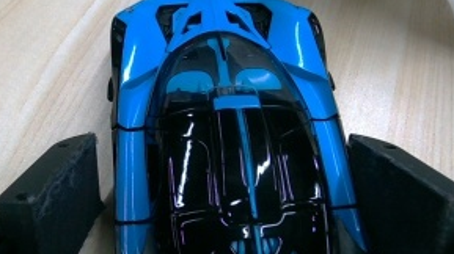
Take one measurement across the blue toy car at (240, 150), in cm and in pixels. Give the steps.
Real size: about 5.5 cm
Endpoints: (115, 157), (344, 146)
Size in pixels = sqrt((344 - 115)^2 + (157 - 146)^2) = 229 px
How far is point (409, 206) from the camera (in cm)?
6.7
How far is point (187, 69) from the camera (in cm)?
8.7
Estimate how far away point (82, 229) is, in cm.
8.0
